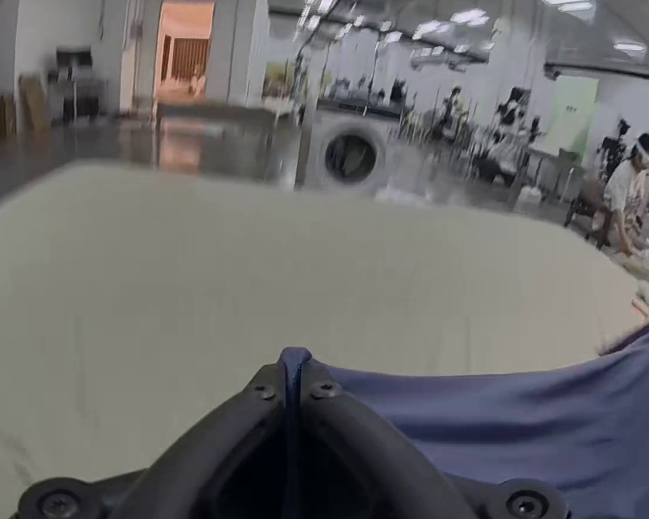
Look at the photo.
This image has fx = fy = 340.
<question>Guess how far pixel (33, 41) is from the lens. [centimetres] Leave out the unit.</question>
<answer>293.9</answer>
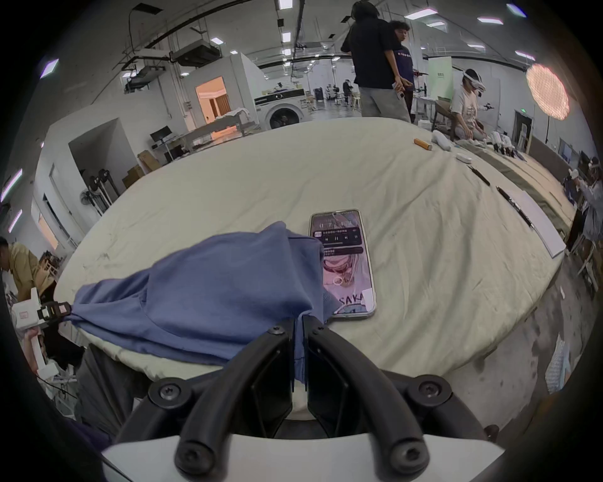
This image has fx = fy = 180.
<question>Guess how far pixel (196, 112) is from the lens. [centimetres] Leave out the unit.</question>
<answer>479.4</answer>
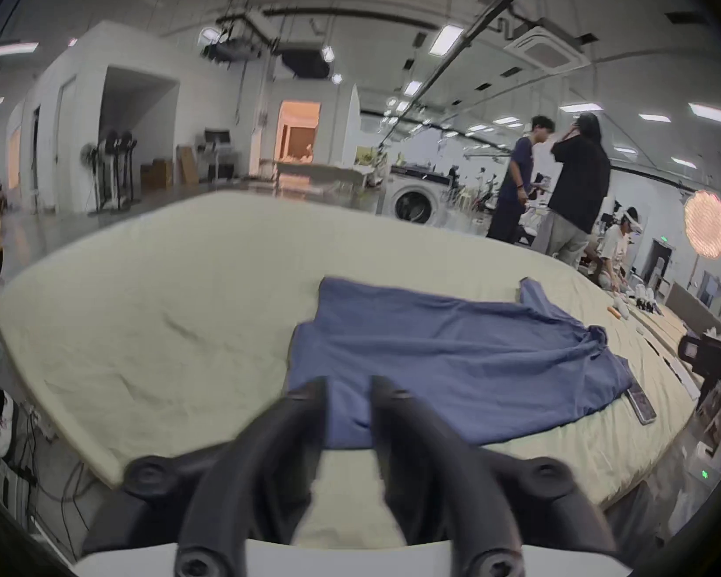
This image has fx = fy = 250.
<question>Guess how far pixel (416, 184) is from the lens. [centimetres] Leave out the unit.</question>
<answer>205.9</answer>
